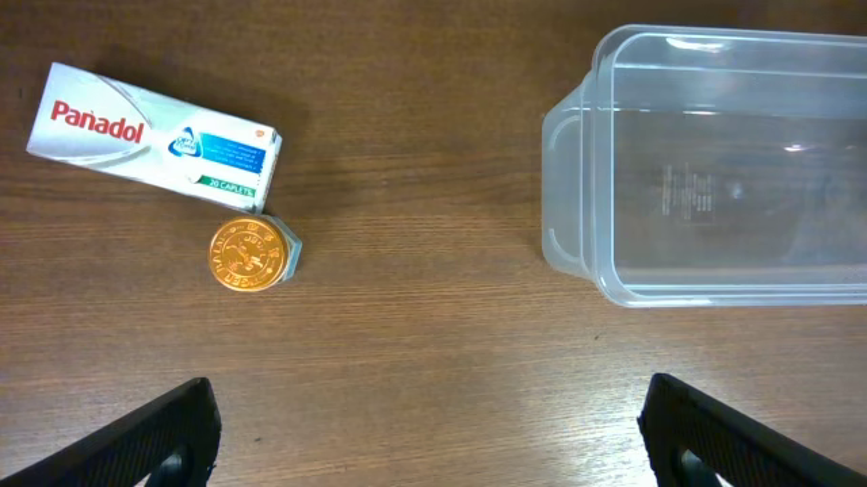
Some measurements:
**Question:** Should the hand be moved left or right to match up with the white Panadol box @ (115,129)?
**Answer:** Left

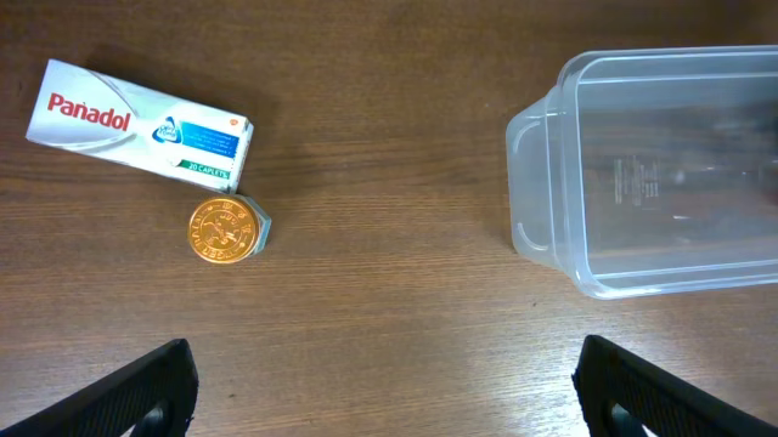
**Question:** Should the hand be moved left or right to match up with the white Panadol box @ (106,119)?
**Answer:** Left

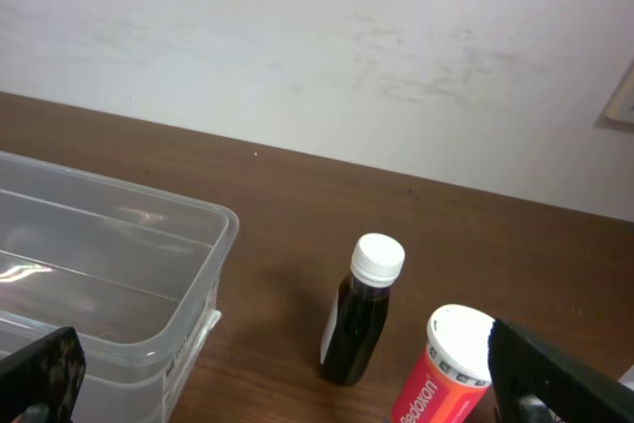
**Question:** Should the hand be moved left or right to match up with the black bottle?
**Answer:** Right

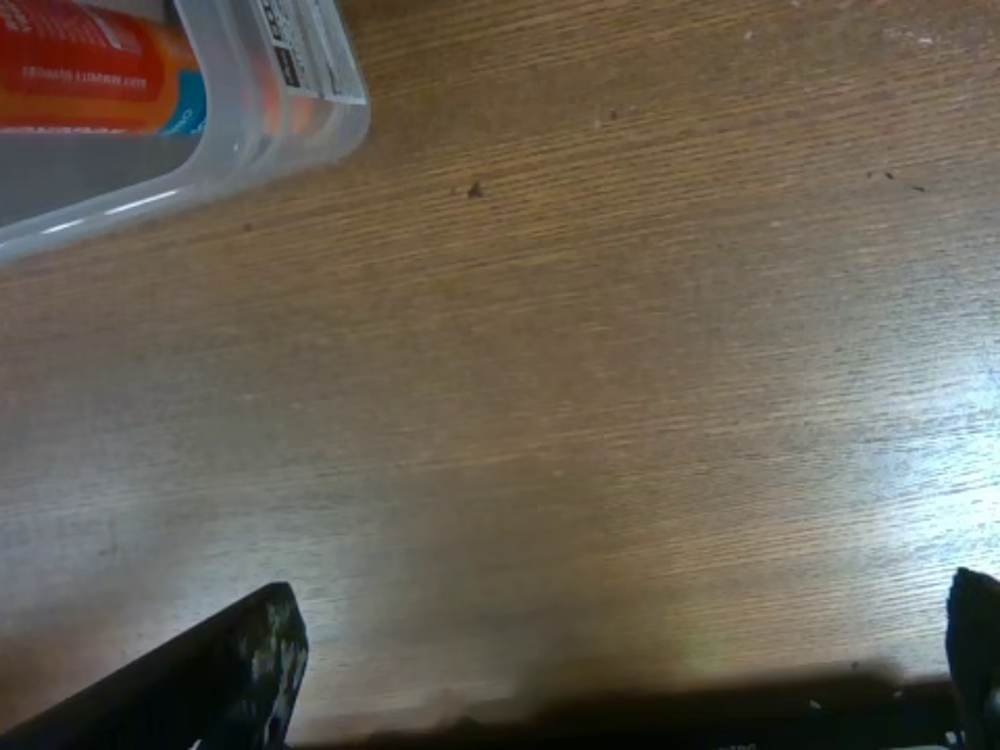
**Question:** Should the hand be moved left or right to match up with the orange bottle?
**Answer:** Left

